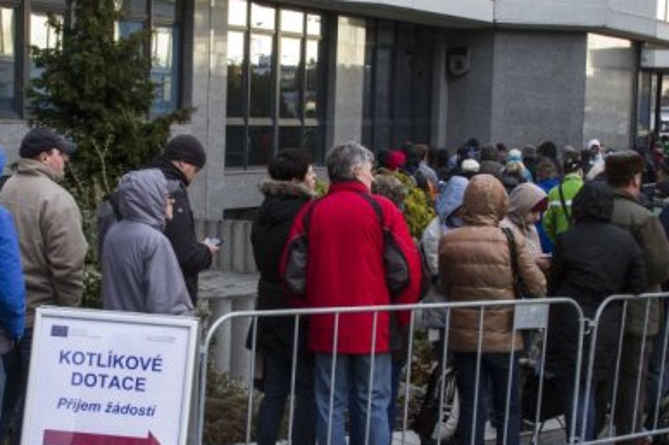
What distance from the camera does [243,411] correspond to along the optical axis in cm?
964

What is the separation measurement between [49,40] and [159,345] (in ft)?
50.5

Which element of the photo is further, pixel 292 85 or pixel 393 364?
pixel 292 85

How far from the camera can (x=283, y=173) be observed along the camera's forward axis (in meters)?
8.20

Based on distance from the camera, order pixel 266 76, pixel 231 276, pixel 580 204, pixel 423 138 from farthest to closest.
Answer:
pixel 423 138
pixel 266 76
pixel 231 276
pixel 580 204

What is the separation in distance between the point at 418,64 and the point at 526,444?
22997 mm

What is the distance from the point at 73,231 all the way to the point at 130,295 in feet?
1.78

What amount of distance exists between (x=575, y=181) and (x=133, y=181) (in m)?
6.65

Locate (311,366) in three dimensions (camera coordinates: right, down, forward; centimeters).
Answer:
(-14, 83, 792)

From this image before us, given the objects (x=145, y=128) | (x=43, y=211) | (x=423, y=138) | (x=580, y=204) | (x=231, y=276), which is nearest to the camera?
(x=43, y=211)

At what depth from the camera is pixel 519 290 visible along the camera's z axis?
8.28m

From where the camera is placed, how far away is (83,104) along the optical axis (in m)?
12.7

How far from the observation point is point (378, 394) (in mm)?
7583

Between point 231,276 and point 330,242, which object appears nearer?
point 330,242

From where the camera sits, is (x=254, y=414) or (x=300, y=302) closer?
(x=300, y=302)

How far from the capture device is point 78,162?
12.4 meters

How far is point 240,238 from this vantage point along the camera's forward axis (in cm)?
1751

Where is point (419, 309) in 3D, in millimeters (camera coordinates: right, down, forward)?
(485, 497, 7828)

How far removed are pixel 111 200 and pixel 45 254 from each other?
0.45m

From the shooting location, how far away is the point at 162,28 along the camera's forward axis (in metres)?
23.4

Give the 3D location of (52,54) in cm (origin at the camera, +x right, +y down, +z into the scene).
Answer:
(-267, -159, 1291)

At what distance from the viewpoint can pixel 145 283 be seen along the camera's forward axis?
676cm
